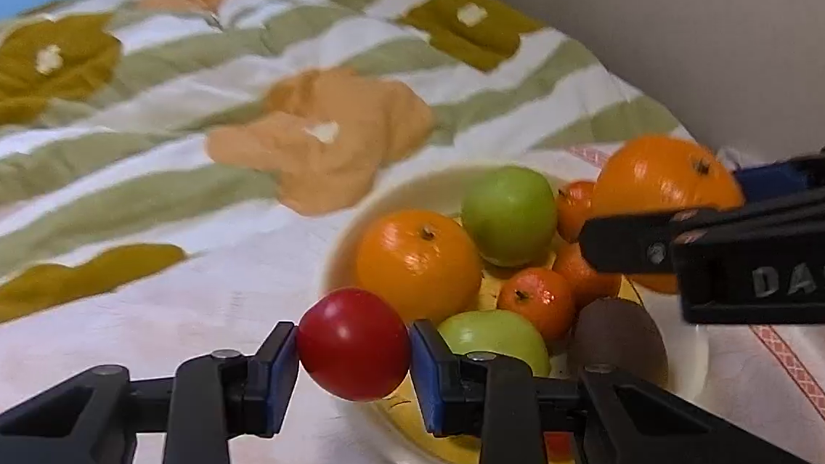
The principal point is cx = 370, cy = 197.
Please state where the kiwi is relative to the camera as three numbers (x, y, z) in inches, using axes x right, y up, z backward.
(4.6, -2.4, -8.5)
